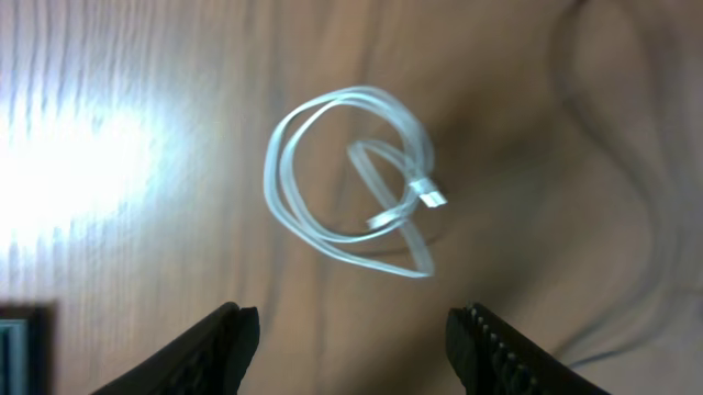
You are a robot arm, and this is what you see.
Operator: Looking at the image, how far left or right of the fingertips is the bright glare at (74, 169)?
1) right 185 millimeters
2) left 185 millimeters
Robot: 2)
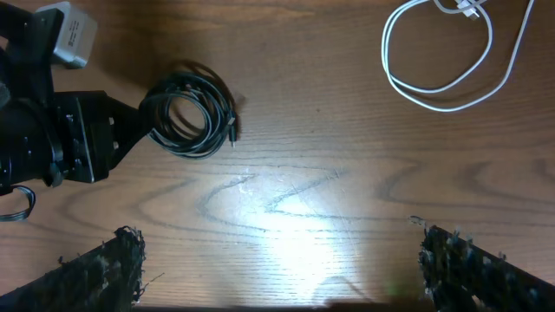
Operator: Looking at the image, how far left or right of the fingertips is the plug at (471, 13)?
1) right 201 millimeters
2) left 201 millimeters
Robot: 1)
